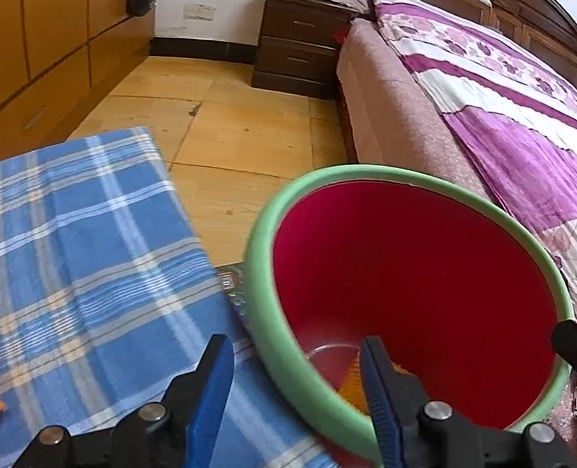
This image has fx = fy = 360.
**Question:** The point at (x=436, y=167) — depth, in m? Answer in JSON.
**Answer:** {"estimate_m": 0.648}

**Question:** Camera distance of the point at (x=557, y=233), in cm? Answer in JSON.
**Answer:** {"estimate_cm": 42.9}

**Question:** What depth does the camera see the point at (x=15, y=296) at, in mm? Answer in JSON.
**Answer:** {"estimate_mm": 180}

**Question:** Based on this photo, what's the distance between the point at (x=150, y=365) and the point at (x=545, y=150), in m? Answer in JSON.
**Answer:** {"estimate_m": 0.875}

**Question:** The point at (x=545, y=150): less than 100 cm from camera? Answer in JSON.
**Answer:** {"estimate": true}

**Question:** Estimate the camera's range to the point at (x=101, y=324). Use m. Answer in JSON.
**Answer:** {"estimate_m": 0.185}

